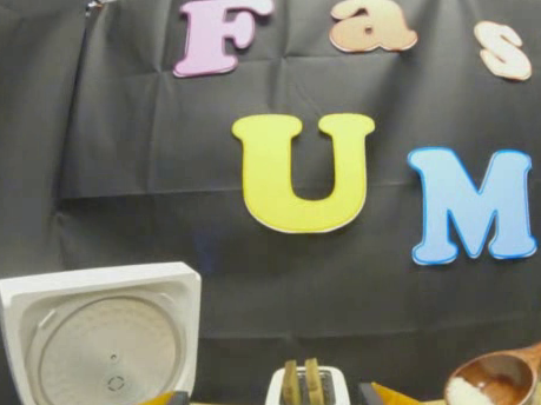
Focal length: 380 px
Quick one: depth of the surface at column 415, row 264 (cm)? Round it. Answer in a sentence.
The distance from the camera to the surface at column 415, row 264 is 84 centimeters.
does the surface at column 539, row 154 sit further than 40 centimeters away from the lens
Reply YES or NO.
YES
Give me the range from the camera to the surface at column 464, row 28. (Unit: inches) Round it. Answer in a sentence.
The surface at column 464, row 28 lies at roughly 35 inches from the camera.
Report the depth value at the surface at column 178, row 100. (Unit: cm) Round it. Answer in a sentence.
The camera sees the surface at column 178, row 100 at a depth of 95 centimeters.
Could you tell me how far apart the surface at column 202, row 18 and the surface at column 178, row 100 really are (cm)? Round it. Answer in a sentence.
The actual distance between the surface at column 202, row 18 and the surface at column 178, row 100 is close to 32 centimeters.
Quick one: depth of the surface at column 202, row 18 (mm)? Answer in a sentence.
The surface at column 202, row 18 sits 988 millimeters from the camera.
